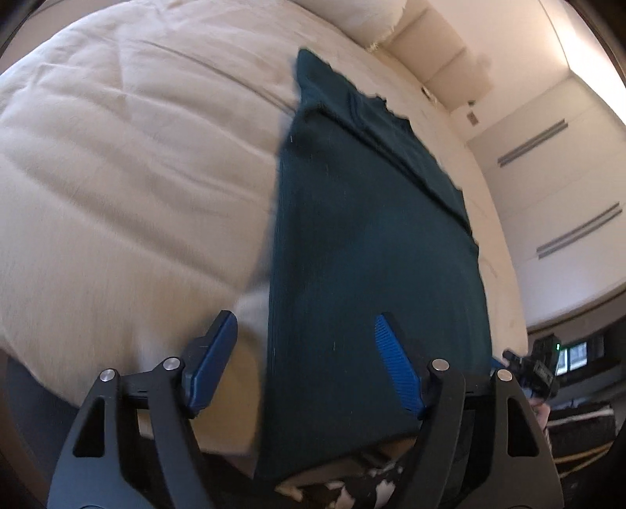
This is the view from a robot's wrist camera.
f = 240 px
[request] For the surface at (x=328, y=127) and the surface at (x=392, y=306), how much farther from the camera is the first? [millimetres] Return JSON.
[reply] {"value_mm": 37}
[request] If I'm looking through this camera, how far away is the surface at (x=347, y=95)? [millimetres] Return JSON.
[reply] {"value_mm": 328}
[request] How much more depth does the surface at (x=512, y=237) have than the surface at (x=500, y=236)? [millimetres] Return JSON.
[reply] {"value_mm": 779}
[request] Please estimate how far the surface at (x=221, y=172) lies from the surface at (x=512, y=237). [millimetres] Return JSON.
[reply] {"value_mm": 2431}
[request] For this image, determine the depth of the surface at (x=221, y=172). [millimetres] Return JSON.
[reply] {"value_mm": 158}
